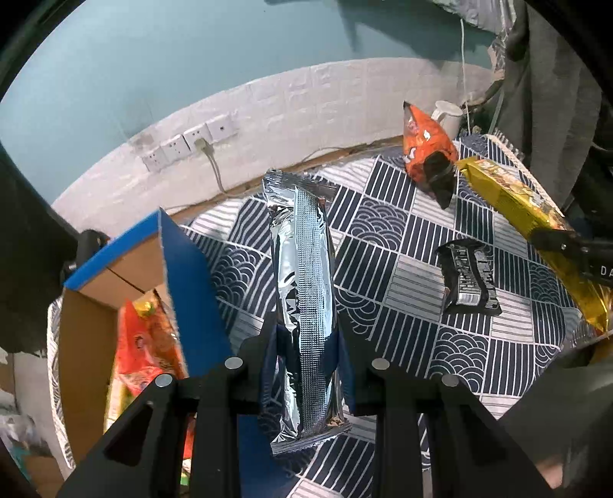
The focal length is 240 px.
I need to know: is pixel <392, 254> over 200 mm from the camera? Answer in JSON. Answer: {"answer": true}
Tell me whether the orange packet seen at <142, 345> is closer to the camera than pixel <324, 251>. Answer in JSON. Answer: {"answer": false}
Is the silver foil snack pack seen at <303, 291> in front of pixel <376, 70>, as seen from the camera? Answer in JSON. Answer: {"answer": true}
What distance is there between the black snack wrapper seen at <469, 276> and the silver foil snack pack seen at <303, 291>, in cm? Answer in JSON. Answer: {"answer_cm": 22.4}
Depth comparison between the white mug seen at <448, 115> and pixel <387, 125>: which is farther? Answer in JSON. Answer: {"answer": "pixel <387, 125>"}
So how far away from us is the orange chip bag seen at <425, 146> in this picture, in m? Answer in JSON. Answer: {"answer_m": 0.271}
